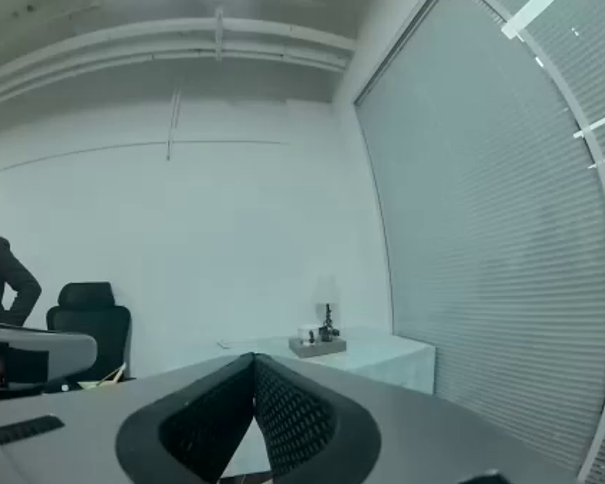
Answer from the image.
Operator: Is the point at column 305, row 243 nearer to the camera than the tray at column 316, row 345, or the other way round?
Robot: The tray at column 316, row 345
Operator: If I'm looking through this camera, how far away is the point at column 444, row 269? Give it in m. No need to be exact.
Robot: 0.9 meters
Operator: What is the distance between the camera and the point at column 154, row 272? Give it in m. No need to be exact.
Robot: 1.1 meters
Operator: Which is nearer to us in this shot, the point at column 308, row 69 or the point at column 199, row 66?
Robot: The point at column 199, row 66
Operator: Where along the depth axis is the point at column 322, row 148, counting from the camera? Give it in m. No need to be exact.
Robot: 1.6 meters
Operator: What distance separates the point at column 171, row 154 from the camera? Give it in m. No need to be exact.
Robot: 1.3 meters
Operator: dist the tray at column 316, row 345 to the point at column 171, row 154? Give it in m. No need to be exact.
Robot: 1.5 meters
